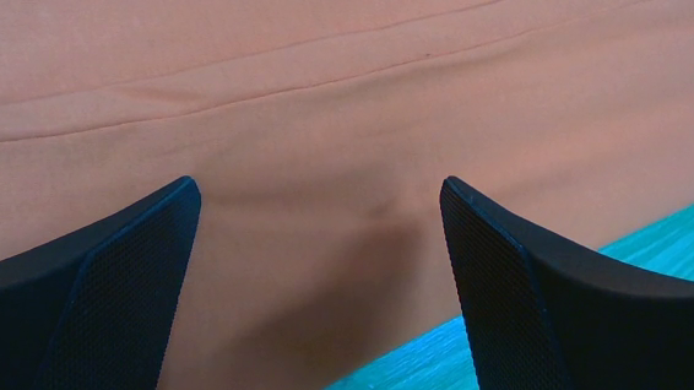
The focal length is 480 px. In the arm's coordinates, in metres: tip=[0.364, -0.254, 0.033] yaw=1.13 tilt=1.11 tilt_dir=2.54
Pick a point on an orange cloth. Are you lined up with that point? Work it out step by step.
Orange cloth: at (315, 21)
Where the gripper would land if lowered straight down: (303, 192)
Offset right in the image ≈ 0.004 m
Offset up in the image ≈ 0.063 m
Image right, in the arm's axes = (cos(yaw), sin(yaw)) = (cos(1.13), sin(1.13)) = (0.427, 0.904)
Image up, in the arm's axes = (-sin(yaw), cos(yaw)) = (-0.904, 0.427)
Move = offset right × image right + offset up × image up = 0.004 × (0.427, 0.904) + 0.063 × (-0.904, 0.427) = (-0.055, 0.031) m
Target = tip + move = (0.364, -0.254) + (-0.055, 0.031) = (0.309, -0.223) m
Length of the move = √((-0.055)² + 0.031²) = 0.063 m
Lined up (within 0.02 m)? 0.063 ≥ 0.02, so no
